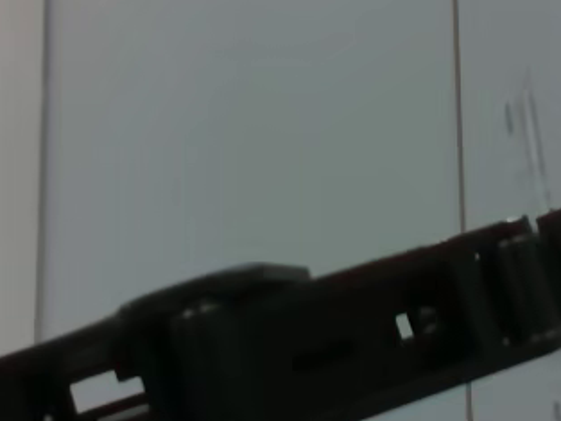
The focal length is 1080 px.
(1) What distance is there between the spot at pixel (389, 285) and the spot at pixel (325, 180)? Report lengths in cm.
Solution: 48.9 centimetres
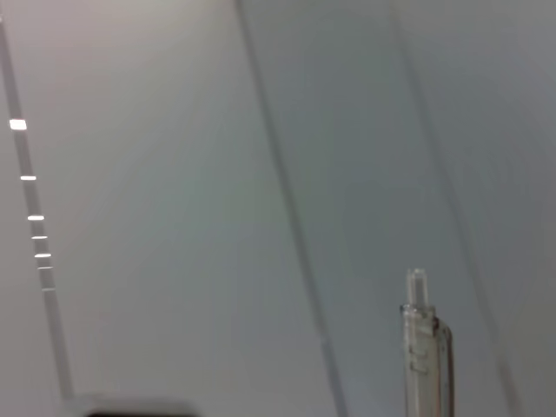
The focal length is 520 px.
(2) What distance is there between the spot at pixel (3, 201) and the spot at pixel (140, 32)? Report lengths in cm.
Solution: 31.9 centimetres
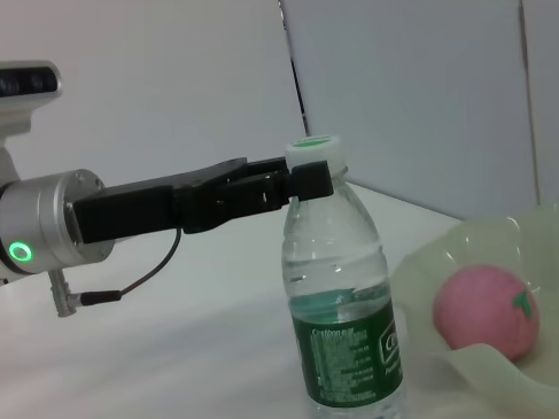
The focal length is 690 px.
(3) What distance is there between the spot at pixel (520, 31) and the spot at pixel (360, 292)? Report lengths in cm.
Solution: 28.3 centimetres
